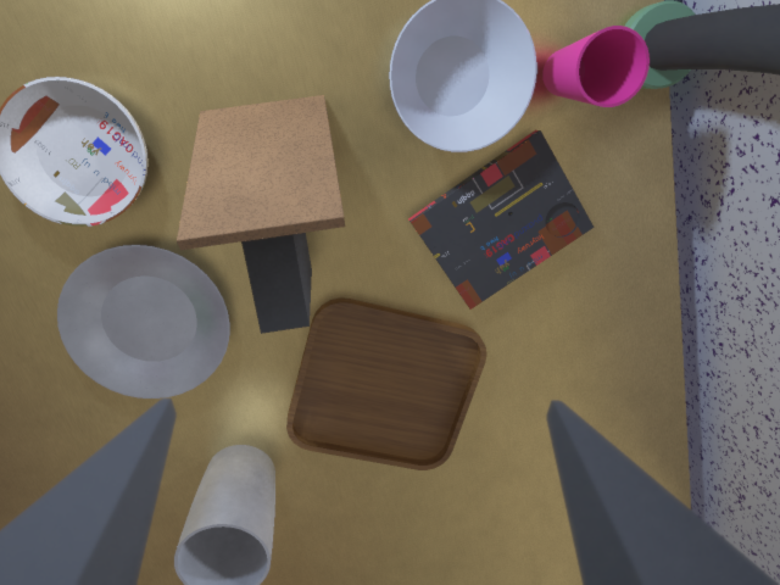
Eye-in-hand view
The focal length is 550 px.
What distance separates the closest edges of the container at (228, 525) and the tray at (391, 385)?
about 0.046 m
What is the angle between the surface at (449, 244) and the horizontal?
about 0 deg
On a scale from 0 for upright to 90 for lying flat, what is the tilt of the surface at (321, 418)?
about 90 deg
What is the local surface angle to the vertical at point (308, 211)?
about 25 deg
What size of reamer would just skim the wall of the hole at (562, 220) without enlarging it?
about 0.043 m
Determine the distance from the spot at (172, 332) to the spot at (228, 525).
about 0.240 m
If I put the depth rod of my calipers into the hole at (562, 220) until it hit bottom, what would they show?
about 0.004 m
